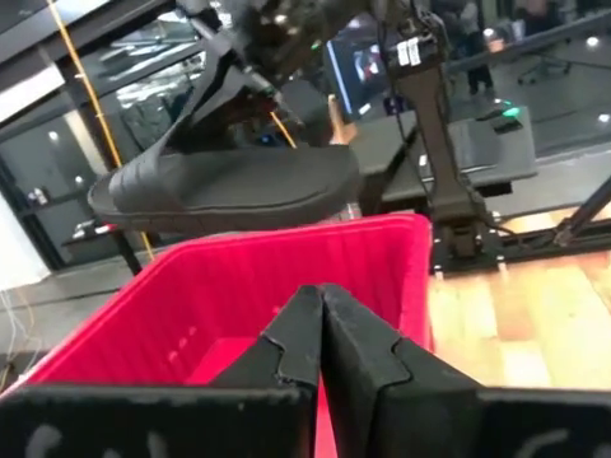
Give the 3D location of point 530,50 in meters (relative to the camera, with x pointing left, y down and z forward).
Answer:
(-1.785, -1.426, 3.381)

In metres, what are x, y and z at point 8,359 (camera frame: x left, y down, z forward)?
(2.316, 1.017, 3.038)

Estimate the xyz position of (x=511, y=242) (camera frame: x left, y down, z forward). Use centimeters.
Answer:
(-38.4, 2.5, 79.2)

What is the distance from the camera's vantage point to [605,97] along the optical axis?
11.176 ft

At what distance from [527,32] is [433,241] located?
10.845 feet

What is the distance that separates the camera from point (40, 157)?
14.678 feet

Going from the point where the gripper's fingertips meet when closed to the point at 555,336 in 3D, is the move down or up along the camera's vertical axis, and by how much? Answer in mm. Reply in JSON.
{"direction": "down", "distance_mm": 126}

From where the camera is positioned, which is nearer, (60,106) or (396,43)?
(396,43)

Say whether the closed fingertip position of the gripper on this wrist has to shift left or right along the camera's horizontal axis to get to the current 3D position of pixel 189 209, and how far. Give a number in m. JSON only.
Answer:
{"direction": "left", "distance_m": 0.103}

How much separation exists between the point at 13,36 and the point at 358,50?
4281mm

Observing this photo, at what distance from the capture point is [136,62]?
12.921 ft

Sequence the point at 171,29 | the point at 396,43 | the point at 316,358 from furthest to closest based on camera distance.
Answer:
the point at 171,29 → the point at 396,43 → the point at 316,358

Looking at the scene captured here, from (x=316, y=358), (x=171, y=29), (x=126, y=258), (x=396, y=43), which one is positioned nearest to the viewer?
(x=316, y=358)

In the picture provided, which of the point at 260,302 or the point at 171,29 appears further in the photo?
the point at 171,29

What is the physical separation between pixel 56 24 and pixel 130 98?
0.896 meters

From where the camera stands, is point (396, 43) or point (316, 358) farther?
point (396, 43)

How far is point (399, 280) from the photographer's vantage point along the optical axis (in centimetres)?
62.1

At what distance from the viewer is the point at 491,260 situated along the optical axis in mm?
759

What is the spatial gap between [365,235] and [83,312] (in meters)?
3.552

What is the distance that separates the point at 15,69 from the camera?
4.057 m

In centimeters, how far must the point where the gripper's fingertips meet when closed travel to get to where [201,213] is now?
25.5

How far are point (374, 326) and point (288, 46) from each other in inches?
12.55

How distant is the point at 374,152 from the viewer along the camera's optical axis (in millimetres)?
1242

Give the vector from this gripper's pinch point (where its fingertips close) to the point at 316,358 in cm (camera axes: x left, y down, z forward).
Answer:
(0.2, 0.1, -4.3)

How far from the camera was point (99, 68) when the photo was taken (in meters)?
4.006

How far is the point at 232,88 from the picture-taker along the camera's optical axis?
35.4 centimetres

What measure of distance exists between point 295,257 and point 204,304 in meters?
0.213
